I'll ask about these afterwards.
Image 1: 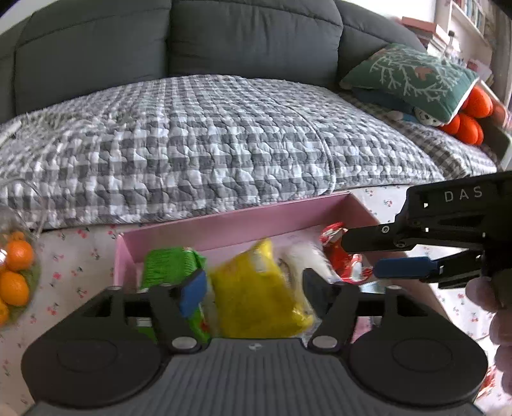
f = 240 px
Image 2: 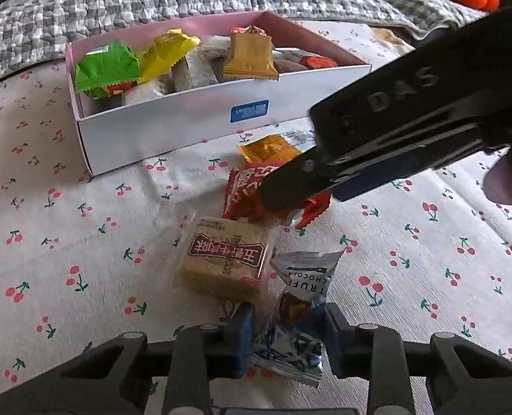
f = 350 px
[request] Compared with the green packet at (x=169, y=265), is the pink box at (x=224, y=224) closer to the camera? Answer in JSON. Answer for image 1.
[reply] {"estimate": false}
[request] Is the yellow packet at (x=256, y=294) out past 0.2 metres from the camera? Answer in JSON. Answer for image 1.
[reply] {"estimate": false}
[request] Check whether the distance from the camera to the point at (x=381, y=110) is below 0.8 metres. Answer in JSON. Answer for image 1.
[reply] {"estimate": true}
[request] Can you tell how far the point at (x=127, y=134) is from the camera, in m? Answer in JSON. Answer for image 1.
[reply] {"estimate_m": 0.249}
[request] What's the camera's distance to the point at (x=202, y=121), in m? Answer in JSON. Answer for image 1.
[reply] {"estimate_m": 0.289}
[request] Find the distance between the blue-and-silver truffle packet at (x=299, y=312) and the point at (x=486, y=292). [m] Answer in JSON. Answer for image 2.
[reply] {"estimate_m": 0.128}
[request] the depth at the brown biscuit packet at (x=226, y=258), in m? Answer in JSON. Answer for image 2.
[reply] {"estimate_m": 0.160}
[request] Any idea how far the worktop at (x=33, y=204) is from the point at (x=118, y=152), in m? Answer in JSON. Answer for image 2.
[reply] {"estimate_m": 0.073}
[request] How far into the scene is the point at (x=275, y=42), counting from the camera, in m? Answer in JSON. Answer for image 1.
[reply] {"estimate_m": 0.560}
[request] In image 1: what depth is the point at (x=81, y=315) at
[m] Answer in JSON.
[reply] {"estimate_m": 0.062}
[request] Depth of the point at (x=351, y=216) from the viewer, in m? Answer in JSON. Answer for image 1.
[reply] {"estimate_m": 0.252}
